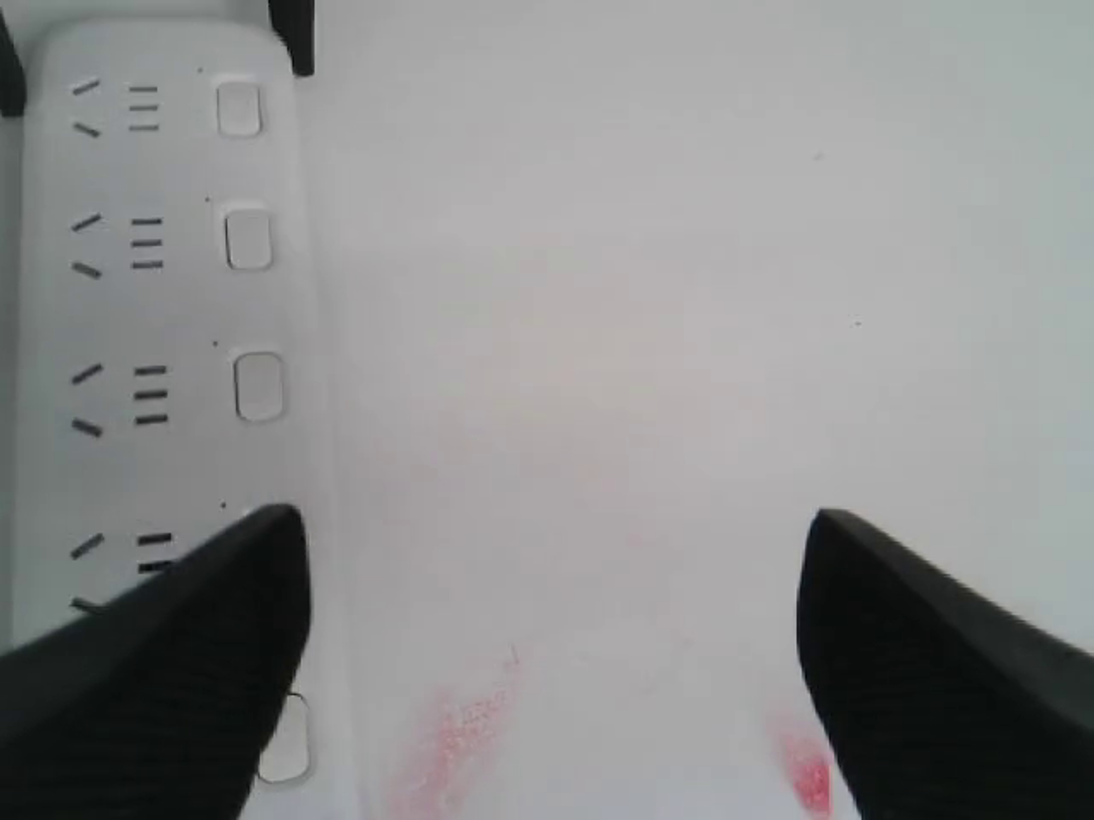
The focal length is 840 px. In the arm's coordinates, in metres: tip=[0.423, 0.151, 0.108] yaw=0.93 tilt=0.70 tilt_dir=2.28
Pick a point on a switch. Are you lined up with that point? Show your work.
Switch: at (260, 371)
Where the gripper would land if lowered straight down: (460, 635)
Error right in the picture ≈ -0.058 m
Error up in the picture ≈ 0.064 m
Picture right, in the arm's axes = (cos(yaw), sin(yaw)) = (cos(0.93), sin(0.93)) = (0.598, 0.802)
Picture up, in the arm's axes = (-sin(yaw), cos(yaw)) = (-0.802, 0.598)
Move = error right * picture right + error up * picture up = -0.058 * (0.598, 0.802) + 0.064 * (-0.802, 0.598) = (-0.086, -0.008) m
Goal = tip + move = (0.423, 0.151) + (-0.086, -0.008) = (0.337, 0.143) m
Distance to move = sqrt((-0.086)^2 + (-0.008)^2) = 0.086 m
Lined up (within 0.02 m)? 0.086 >= 0.02, so no
